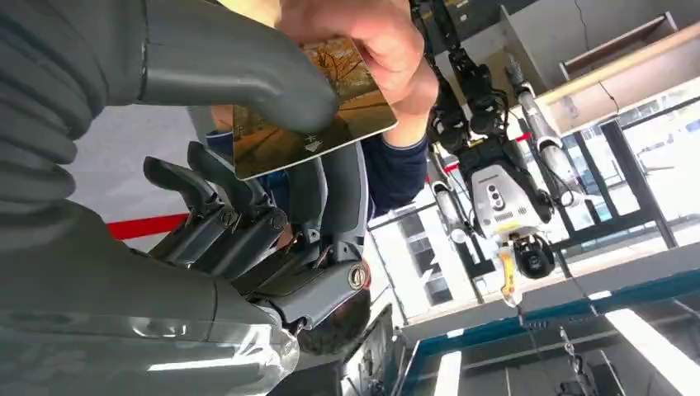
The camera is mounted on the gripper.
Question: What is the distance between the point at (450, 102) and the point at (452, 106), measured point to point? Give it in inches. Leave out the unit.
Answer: 1.5

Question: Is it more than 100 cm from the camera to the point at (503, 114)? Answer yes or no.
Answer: yes

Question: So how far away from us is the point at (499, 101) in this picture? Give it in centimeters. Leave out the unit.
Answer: 193.1

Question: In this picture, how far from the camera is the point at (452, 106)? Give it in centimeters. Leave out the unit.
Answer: 214.4

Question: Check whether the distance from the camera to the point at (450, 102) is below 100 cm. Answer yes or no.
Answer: no

